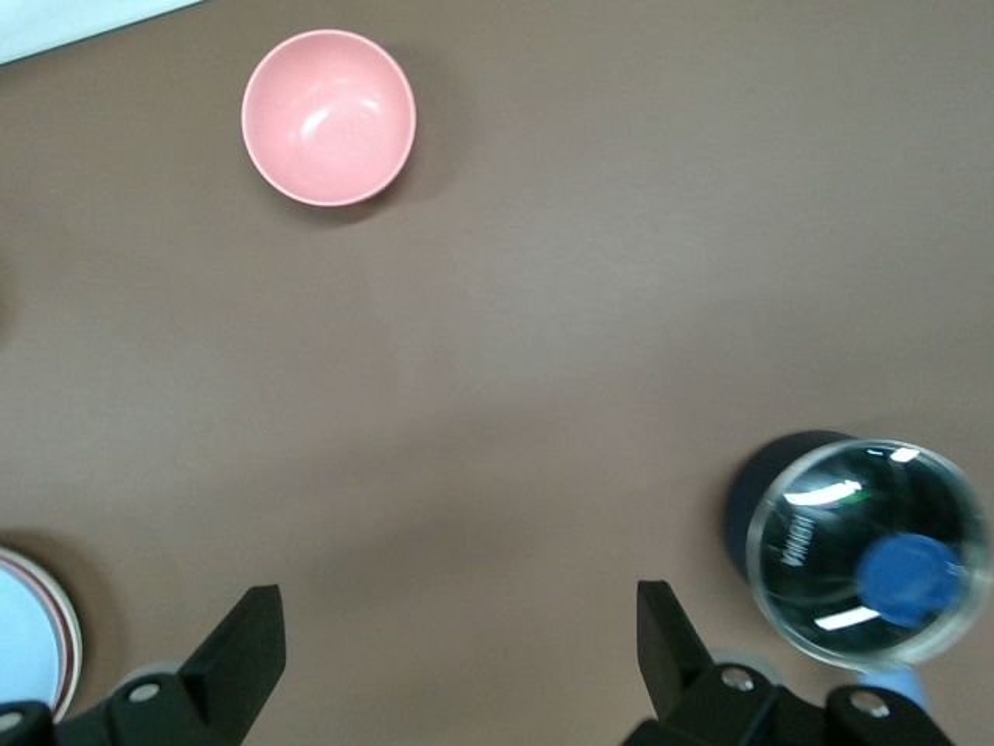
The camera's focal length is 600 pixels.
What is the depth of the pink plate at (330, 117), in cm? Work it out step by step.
True size ≈ 14.0 cm
Edge pixels: (243, 118), (415, 118)
Size in pixels = 415 − 243 = 172 px
Depth = focal length × true size ÷ size in pixels = 600 × 14.0 ÷ 172 = 48.8 cm
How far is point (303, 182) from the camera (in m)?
0.508
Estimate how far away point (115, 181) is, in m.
0.529
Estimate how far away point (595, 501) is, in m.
0.526
